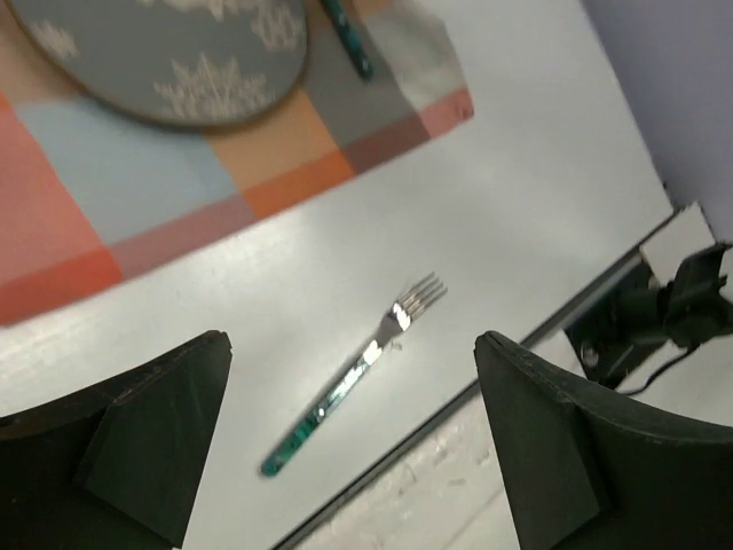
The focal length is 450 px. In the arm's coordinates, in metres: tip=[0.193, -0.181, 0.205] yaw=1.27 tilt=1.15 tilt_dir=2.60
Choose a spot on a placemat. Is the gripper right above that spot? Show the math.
Placemat: at (110, 195)
Going straight down, the gripper lands at: (231, 353)
Offset right in the image ≈ -0.088 m
Offset up in the image ≈ 0.106 m
Image right, in the arm's axes = (cos(yaw), sin(yaw)) = (cos(1.27), sin(1.27)) = (0.296, 0.955)
Image up, in the arm's axes = (-sin(yaw), cos(yaw)) = (-0.955, 0.296)
Move = offset right * image right + offset up * image up = -0.088 * (0.296, 0.955) + 0.106 * (-0.955, 0.296) = (-0.127, -0.053) m
Goal = tip + move = (0.193, -0.181) + (-0.127, -0.053) = (0.066, -0.234) m
Distance to move = sqrt((-0.127)^2 + (-0.053)^2) = 0.138 m
Lined up (within 0.02 m)? 0.138 >= 0.02, so no
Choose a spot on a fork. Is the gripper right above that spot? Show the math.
Fork: at (414, 303)
Going straight down, the gripper lands at: (231, 353)
Offset right in the image ≈ 0.162 m
Offset up in the image ≈ 0.047 m
Image right, in the arm's axes = (cos(yaw), sin(yaw)) = (cos(1.27), sin(1.27)) = (0.296, 0.955)
Image up, in the arm's axes = (-sin(yaw), cos(yaw)) = (-0.955, 0.296)
Move = offset right * image right + offset up * image up = 0.162 * (0.296, 0.955) + 0.047 * (-0.955, 0.296) = (0.003, 0.169) m
Goal = tip + move = (0.193, -0.181) + (0.003, 0.169) = (0.196, -0.012) m
Distance to move = sqrt(0.003^2 + 0.169^2) = 0.169 m
Lined up (within 0.02 m)? 0.169 >= 0.02, so no
